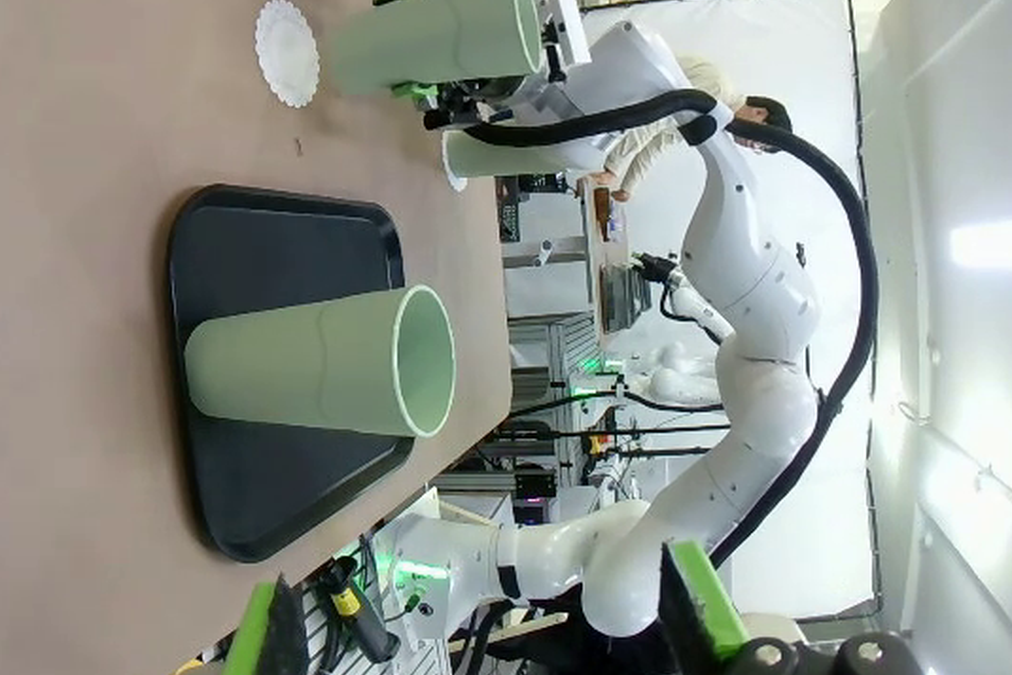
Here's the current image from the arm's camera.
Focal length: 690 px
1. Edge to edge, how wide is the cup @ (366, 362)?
0.070 metres.
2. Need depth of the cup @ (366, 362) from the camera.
0.353 metres.
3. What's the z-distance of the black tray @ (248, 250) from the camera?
0.488 metres.
